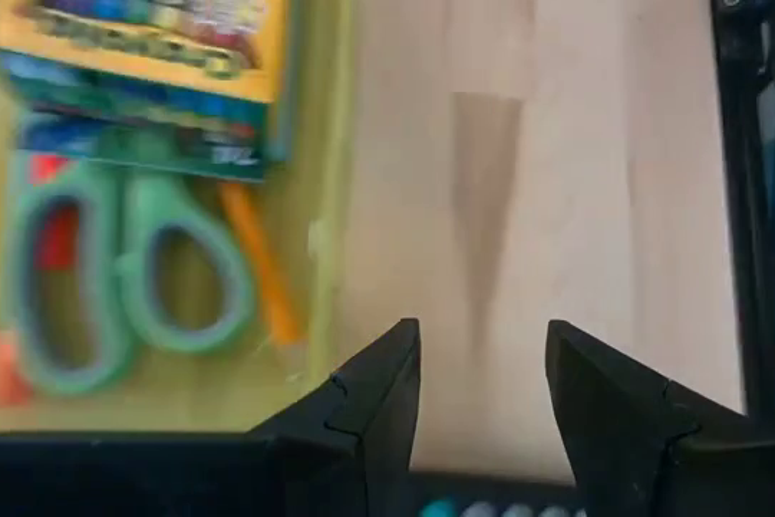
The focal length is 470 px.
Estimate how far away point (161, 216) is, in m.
0.165
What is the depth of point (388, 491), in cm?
7.3
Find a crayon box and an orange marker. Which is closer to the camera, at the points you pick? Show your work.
Crayon box: at (145, 58), depth ≈ 13.9 cm
Orange marker: at (260, 266), depth ≈ 18.1 cm
Compare the depths: 13.9 < 18.1
Answer: crayon box
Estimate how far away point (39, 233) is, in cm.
16.0
